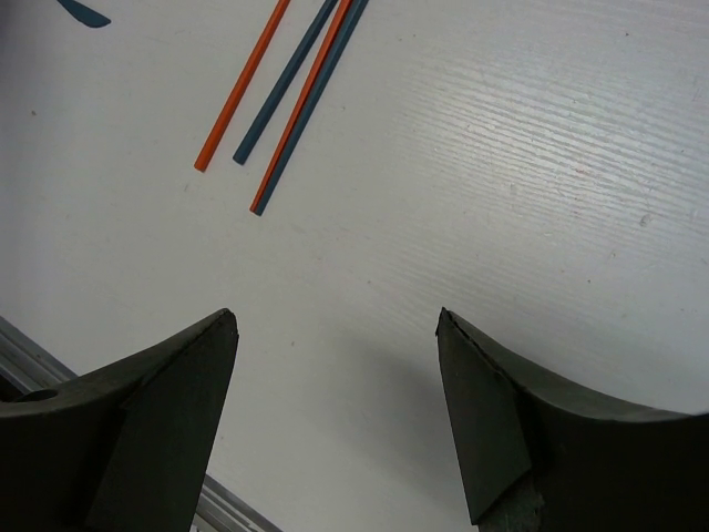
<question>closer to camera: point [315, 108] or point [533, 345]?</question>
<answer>point [533, 345]</answer>
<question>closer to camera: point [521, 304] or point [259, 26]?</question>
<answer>point [521, 304]</answer>
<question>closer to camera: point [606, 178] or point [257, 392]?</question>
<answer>point [606, 178]</answer>
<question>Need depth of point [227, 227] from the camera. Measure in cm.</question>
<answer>31.5 centimetres</answer>
